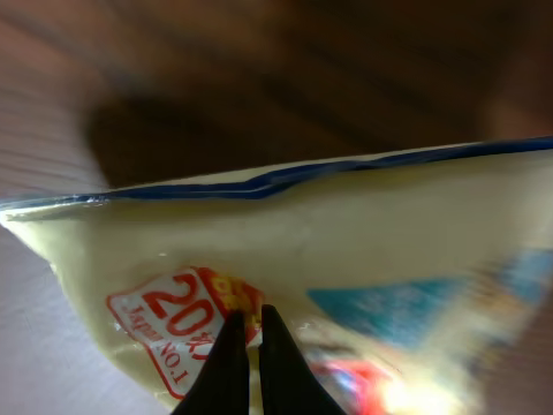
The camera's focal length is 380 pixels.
Question: Give the depth of pixel 198,239 relative to the camera. Tell me briefly.
Answer: 11.2 centimetres, roughly.

Question: Give the depth of the bag at 338,242 relative to the camera. Tell me briefly.
Answer: 12.5 centimetres, roughly.

Question: Give the depth of pixel 216,309 relative to the camera. Tell me briefly.
Answer: 10.4 centimetres, roughly.

Question: Give the depth of pixel 446,323 relative to the camera. Tell me briefly.
Answer: 14.3 centimetres, roughly.

Question: Give the depth of pixel 240,244 relative to the camera. Tell me briefly.
Answer: 11.7 centimetres, roughly.

Question: Give the depth of pixel 349,16 relative to the camera. Tell me briefly.
Answer: 11.1 centimetres, roughly.

